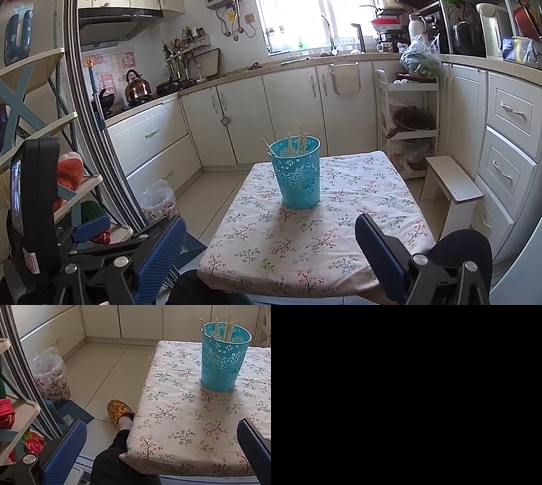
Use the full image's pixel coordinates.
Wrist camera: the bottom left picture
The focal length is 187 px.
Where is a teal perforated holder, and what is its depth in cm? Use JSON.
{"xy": [225, 359], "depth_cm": 42.3}
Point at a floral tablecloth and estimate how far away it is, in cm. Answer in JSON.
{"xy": [223, 431], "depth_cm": 37.8}
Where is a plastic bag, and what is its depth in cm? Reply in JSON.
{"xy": [51, 374], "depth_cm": 88.8}
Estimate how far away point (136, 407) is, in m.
1.034
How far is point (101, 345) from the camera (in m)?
1.639
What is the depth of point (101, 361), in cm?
143.5
